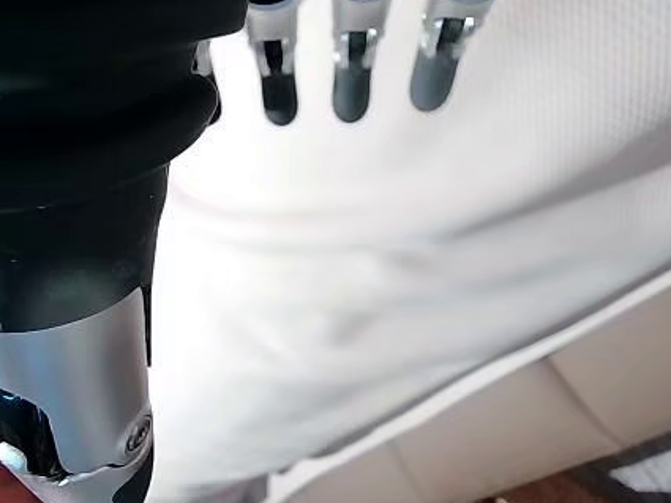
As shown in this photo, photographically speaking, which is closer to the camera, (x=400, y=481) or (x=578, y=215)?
(x=578, y=215)

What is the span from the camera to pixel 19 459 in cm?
7.9

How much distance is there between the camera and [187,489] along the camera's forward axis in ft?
2.17

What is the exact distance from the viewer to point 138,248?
69 mm

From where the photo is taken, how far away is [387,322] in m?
0.35

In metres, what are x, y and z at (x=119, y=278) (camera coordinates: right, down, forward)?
(-0.030, 0.004, 0.068)

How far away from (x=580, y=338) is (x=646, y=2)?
24.7cm

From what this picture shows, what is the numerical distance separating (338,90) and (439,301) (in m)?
0.20

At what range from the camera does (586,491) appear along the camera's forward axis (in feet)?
2.02

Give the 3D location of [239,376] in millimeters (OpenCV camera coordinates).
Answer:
(-85, 112, 444)

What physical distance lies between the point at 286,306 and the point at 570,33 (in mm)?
243

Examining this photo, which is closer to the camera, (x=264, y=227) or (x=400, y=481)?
(x=264, y=227)

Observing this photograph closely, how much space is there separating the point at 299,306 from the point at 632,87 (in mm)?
235

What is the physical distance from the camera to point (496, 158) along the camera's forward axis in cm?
25.1

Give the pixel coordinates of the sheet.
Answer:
(507,237)

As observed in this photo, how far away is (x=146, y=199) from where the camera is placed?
6.5 cm

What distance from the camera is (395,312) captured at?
34.7 cm

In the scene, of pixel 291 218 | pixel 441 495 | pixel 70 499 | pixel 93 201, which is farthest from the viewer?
pixel 441 495
